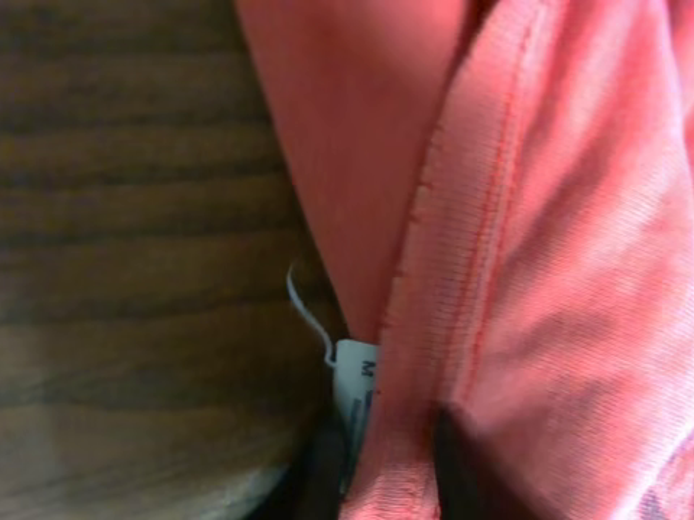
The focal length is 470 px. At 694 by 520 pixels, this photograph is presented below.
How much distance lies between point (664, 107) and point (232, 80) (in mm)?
89

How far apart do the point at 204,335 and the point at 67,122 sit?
0.04 m

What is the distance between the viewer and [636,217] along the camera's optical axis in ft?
0.32

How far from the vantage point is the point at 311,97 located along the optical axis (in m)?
0.09

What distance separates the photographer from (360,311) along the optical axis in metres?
0.09

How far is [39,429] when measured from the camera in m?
0.09

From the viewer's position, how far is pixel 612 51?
0.304ft

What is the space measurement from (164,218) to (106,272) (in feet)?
0.05

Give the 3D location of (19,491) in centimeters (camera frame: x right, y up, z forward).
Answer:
(-6.0, -4.3, 9.1)

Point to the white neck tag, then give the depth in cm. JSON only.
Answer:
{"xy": [354, 379], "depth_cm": 9.2}

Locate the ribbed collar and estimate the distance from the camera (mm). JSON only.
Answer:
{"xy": [457, 289], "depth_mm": 90}

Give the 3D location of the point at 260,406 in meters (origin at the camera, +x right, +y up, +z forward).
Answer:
(-0.017, -0.030, 0.096)

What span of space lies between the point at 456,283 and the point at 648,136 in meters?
0.05

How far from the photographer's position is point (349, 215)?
91mm

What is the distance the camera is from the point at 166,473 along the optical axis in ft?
0.31

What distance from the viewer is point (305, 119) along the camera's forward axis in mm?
89
